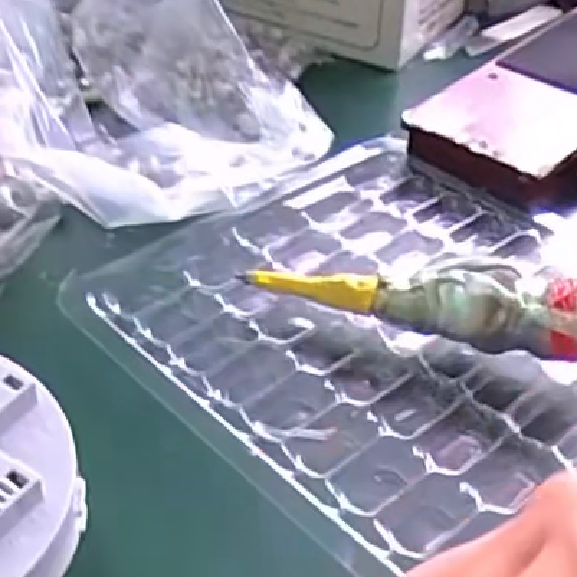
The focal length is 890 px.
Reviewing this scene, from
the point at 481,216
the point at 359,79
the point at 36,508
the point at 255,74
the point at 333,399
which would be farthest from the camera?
the point at 359,79

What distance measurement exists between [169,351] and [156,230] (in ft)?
0.28

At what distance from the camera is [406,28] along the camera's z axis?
1.896ft

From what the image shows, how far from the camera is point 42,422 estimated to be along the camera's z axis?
272 millimetres

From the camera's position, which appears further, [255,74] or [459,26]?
[459,26]

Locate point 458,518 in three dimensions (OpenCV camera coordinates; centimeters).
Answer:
(5.7, 7.8, 29.7)

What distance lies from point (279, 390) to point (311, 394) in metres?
0.01

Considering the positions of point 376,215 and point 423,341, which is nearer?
point 423,341

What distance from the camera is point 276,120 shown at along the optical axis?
1.581 ft

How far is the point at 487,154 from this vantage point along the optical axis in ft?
1.47

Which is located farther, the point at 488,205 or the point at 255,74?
the point at 255,74

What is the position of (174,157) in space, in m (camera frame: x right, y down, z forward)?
(-0.057, -0.066, 0.456)

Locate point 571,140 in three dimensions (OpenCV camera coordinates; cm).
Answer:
(14.7, -7.7, 46.6)

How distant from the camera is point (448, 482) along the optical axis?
308mm

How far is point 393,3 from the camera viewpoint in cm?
57.3

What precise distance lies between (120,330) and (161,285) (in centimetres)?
3.5

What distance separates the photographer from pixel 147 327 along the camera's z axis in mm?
368

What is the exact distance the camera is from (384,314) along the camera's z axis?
360mm

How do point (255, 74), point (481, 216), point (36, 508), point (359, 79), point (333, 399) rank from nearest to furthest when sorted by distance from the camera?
point (36, 508), point (333, 399), point (481, 216), point (255, 74), point (359, 79)

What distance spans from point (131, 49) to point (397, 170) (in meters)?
0.18

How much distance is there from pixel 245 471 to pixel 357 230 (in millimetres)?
162

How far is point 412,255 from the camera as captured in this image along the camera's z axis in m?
0.41

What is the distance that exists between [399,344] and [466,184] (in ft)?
0.40
